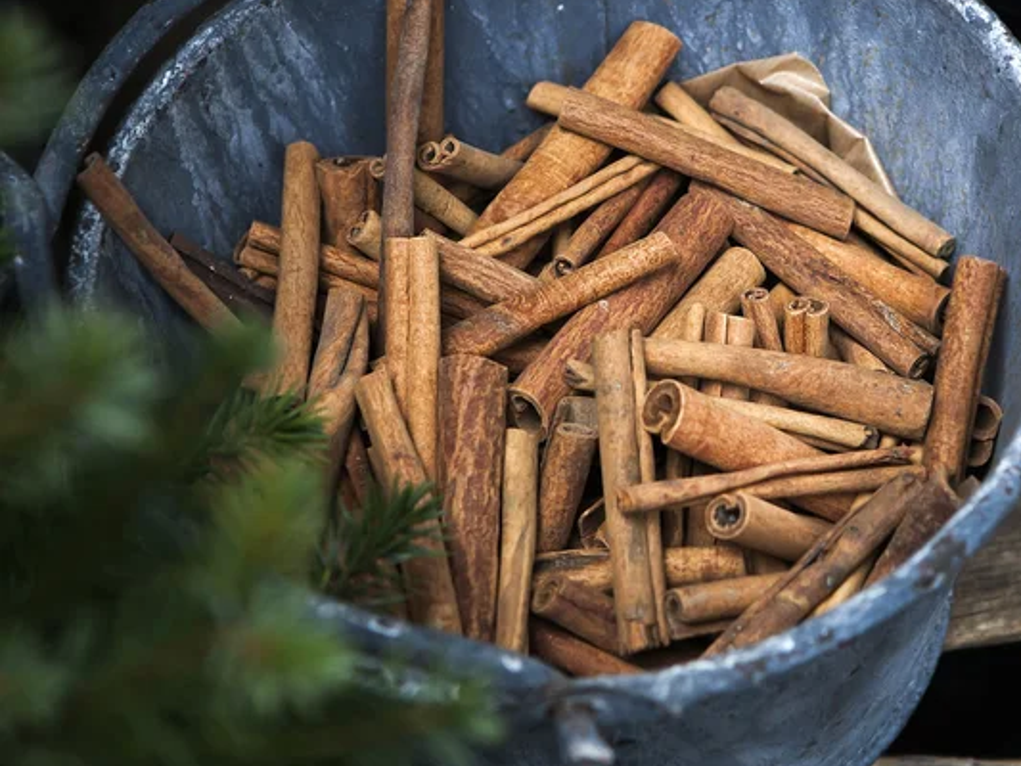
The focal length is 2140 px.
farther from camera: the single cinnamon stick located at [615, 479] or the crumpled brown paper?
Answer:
Probably the crumpled brown paper.
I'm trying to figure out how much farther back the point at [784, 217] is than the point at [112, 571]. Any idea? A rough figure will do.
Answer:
The point at [784, 217] is 201 mm farther back.
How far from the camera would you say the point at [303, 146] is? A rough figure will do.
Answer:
Somewhere near 616 mm.
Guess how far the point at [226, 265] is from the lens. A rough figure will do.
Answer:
It's 596 mm away.
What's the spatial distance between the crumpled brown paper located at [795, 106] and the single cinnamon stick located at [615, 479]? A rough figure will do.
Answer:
It comes to 146 mm.
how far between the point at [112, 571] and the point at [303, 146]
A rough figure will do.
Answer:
Around 231 mm.
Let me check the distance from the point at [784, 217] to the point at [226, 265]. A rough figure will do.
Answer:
Close to 157 mm.
